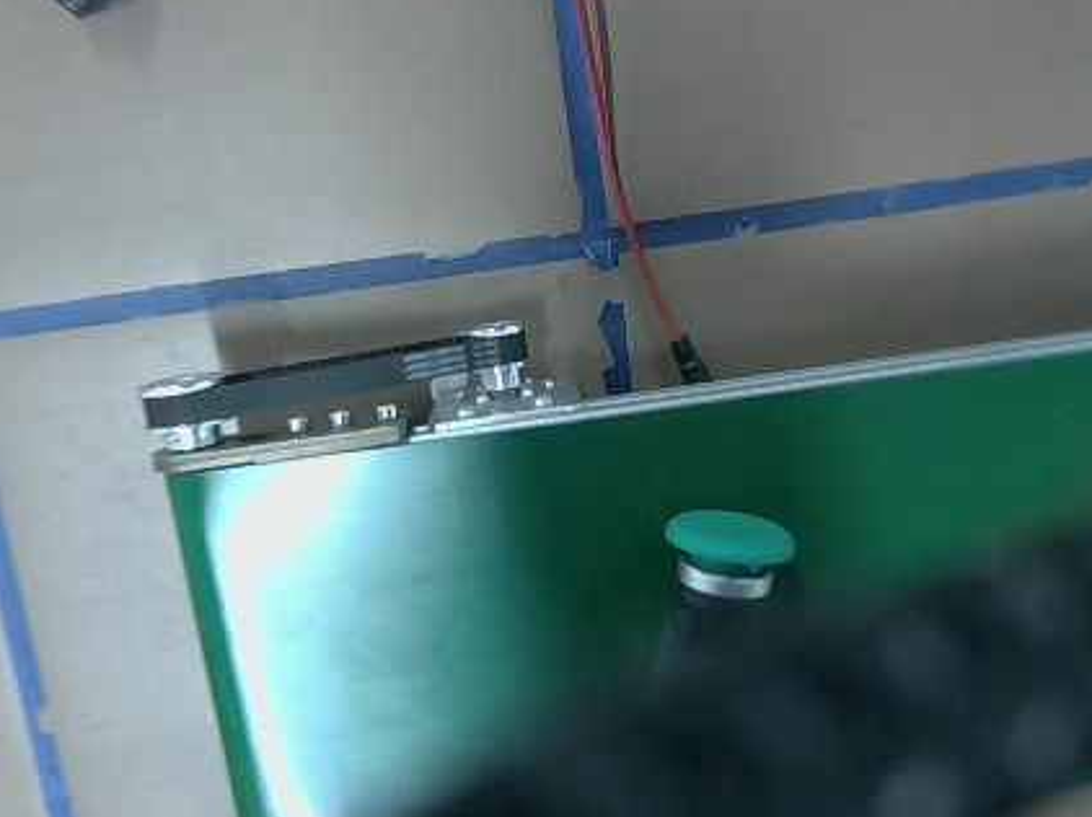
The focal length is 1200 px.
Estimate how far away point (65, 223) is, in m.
0.42
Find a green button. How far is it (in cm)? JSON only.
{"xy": [728, 541], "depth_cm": 37.4}
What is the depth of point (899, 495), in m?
0.38
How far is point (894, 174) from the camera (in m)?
0.43
